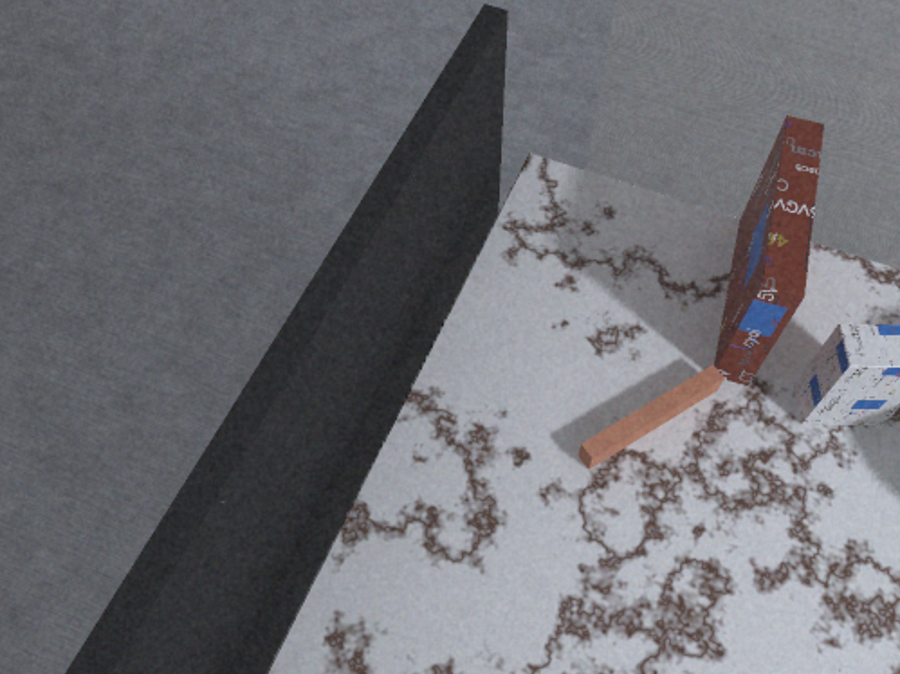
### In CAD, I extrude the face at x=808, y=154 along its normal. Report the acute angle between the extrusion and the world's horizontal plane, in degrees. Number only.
90

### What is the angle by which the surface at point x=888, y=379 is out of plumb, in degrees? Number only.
0

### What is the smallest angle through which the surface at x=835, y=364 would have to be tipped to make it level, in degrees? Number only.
90

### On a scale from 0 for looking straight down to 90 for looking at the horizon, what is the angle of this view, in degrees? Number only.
31

